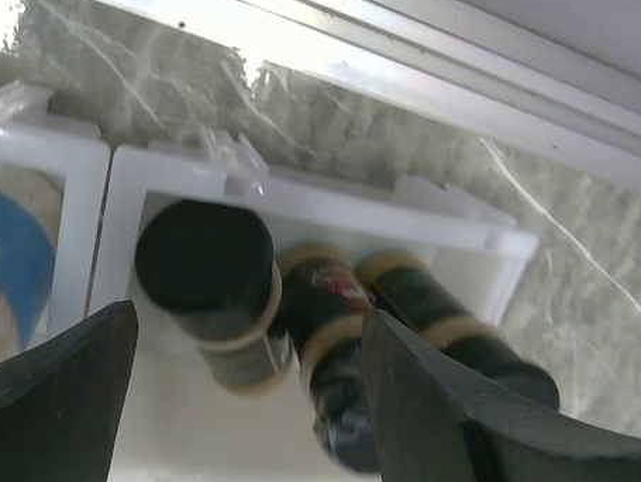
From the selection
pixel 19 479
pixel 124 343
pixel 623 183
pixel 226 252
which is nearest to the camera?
pixel 19 479

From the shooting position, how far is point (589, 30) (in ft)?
0.859

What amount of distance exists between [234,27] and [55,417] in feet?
0.585

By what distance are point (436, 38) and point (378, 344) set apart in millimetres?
173

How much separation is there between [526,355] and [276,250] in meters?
0.169

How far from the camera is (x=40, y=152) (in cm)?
14.3

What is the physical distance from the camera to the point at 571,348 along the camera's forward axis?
0.326 meters

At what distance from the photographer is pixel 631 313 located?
32.7cm

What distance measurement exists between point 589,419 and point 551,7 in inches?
9.61

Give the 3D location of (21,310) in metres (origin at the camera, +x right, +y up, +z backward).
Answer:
(-0.081, -0.019, -0.142)

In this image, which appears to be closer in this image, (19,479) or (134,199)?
(19,479)

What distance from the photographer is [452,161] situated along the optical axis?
0.263m

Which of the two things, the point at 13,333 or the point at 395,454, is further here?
the point at 13,333

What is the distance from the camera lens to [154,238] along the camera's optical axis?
0.550 feet

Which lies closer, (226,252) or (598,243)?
(226,252)

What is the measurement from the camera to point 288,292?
0.700ft

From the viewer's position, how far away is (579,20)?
0.257 meters

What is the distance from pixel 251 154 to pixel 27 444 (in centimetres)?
16.6

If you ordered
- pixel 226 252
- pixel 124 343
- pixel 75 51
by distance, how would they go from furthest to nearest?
pixel 75 51, pixel 226 252, pixel 124 343

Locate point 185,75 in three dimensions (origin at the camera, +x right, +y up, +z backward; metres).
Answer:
(-0.054, 0.066, -0.219)

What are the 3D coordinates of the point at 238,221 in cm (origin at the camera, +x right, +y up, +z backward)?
(-2.6, 0.6, -17.5)

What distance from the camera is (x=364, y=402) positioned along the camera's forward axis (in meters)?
0.168

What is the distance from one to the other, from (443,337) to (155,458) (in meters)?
0.114
